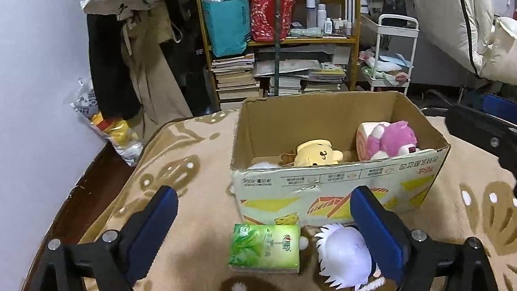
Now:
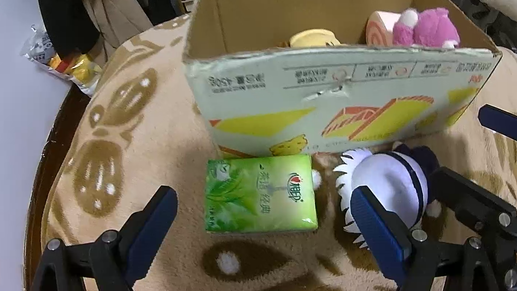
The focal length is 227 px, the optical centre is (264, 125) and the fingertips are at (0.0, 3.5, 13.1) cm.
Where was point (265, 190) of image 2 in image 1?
[269, 243]
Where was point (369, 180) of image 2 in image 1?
[336, 243]
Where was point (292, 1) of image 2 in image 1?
[300, 119]
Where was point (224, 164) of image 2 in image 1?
[245, 227]
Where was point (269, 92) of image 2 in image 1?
[273, 188]
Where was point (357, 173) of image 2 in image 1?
[330, 238]
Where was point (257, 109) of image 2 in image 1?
[267, 196]
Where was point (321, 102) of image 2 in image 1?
[303, 194]
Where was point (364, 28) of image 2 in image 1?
[355, 136]
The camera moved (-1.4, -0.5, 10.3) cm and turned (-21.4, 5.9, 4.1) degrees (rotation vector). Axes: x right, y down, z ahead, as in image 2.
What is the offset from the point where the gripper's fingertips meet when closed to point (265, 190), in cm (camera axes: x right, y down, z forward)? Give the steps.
Same point in image 1: (269, 243)
Lens distortion: too large to triangulate
Depth by eye ≈ 14.4 cm
Right of the camera = (x − centre x) × depth ÷ focal length = (265 − 264) × 14.4 ÷ 227 = 0.1 cm
Down from the camera = (y − centre y) × depth ÷ focal length = (190 − 125) × 14.4 ÷ 227 = 4.1 cm
From the fingertips = (right, down, depth) − fingertips = (0.1, 4.1, 14.4) − (0.0, 3.5, 13.1) = (0.1, 0.6, 1.3) cm
Between the fingers? maybe
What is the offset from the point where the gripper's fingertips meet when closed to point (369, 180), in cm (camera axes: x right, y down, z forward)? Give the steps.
Same point in image 1: (336, 243)
Lens distortion: too large to triangulate
Depth by eye ≈ 13.8 cm
Right of the camera ≈ 7.1 cm
Down from the camera ≈ 3.7 cm
From the fingertips = (right, down, depth) − fingertips = (7.1, 3.7, 13.8) − (0.0, 3.5, 13.1) = (7.1, 0.2, 0.7) cm
Between the fingers? no
